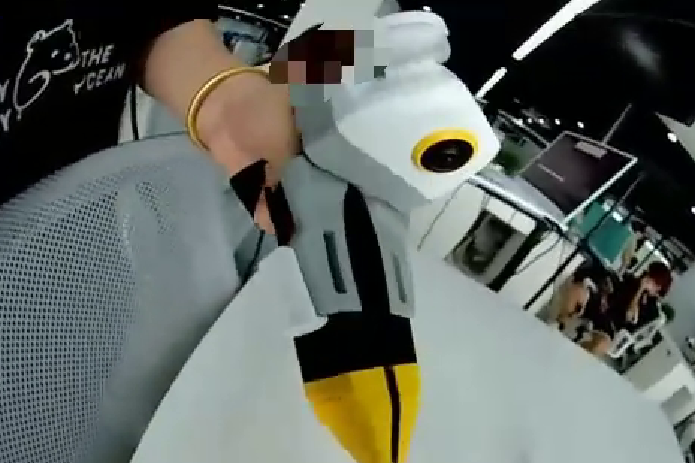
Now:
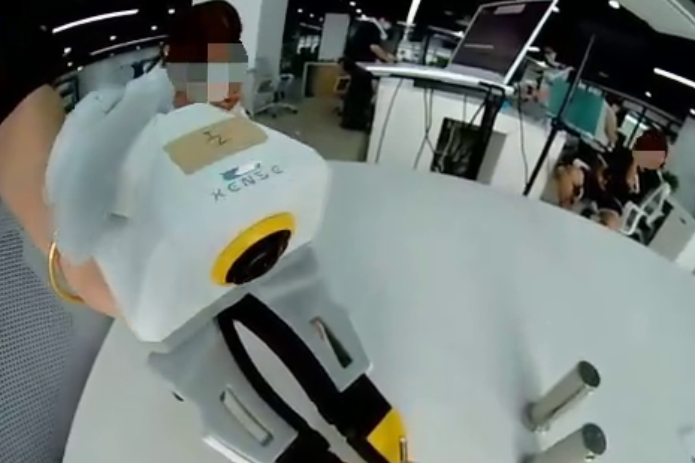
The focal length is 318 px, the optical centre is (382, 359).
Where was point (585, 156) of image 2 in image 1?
[595, 276]
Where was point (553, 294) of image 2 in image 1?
[552, 420]
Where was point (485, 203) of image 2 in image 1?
[515, 327]
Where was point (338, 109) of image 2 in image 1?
hidden
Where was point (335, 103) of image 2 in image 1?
hidden
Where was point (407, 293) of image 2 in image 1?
[458, 398]
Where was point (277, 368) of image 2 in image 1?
hidden
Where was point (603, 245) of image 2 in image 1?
[595, 380]
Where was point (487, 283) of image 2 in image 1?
[510, 402]
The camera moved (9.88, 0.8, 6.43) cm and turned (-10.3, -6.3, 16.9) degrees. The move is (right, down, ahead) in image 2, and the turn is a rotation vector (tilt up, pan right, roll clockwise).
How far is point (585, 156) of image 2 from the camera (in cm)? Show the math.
Same point in image 1: (595, 276)
Lens distortion: too large to triangulate
Depth by eye ≈ 162.4 cm
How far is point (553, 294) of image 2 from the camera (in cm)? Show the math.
Same point in image 1: (552, 420)
Lens distortion: too large to triangulate
Depth by eye ≈ 30.5 cm
